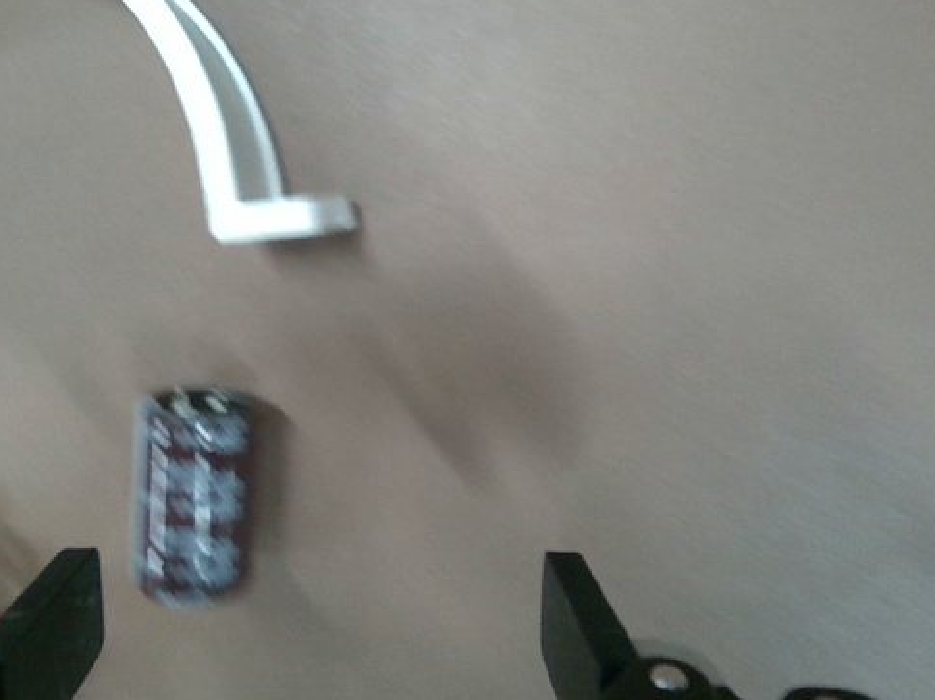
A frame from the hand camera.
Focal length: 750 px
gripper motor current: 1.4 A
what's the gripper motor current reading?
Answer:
1.4 A
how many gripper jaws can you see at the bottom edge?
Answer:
Two
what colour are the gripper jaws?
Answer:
Black
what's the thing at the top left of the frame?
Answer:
It's a curved, silvery metal-looking piece with a short foot at its lower end, maybe a handle or bracket.
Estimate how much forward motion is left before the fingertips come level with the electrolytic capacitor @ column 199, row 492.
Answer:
Approximately 9 mm
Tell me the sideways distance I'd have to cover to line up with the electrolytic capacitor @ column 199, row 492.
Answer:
29 mm to the left
